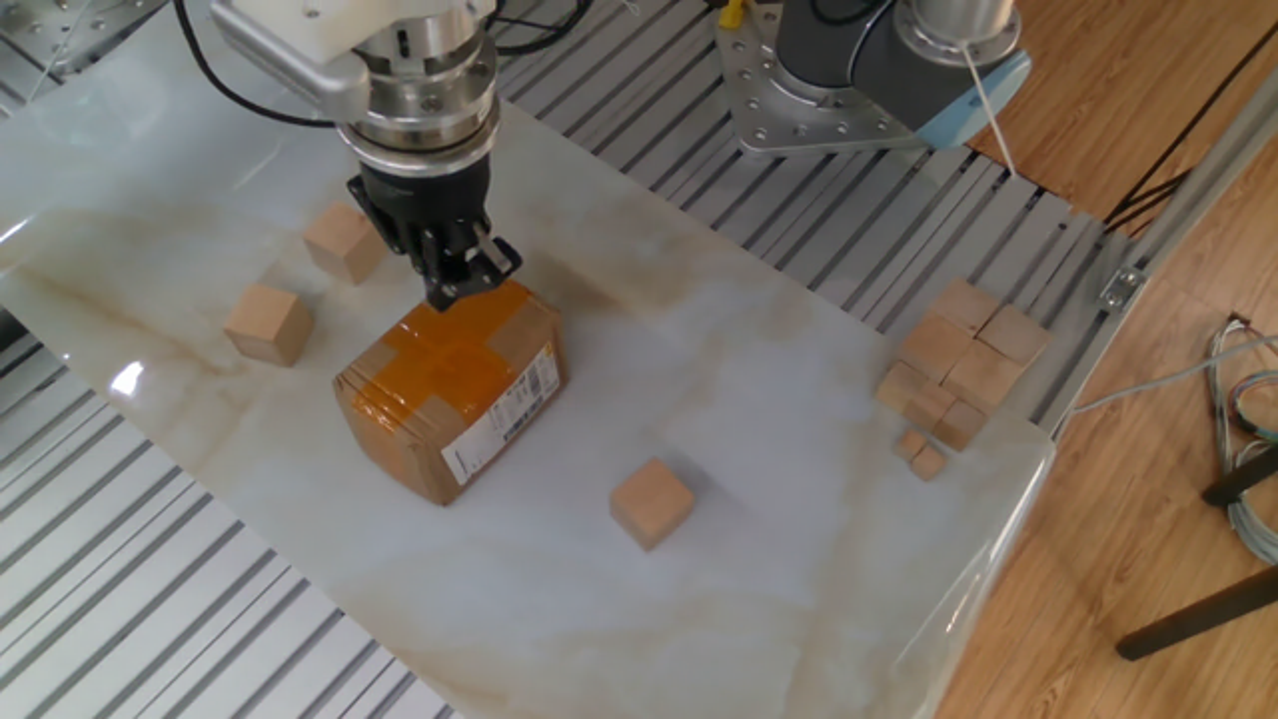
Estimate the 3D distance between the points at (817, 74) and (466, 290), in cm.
55.0
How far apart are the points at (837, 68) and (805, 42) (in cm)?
4.4
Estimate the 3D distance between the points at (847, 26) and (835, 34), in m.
0.015
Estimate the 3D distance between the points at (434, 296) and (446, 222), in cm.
9.7
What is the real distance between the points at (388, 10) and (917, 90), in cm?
60.2
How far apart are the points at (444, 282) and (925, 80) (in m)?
0.509
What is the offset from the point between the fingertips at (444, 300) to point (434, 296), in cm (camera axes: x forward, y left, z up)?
-2.0, 0.3, 0.2
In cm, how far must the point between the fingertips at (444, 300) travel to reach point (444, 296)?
2.1
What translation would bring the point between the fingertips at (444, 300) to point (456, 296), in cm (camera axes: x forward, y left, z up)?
-2.1, -1.3, 0.1
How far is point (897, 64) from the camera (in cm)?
87.4
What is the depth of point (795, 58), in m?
0.982
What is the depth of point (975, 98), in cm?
84.7
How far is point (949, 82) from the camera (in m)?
0.849
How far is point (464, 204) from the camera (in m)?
0.535
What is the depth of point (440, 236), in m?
0.567
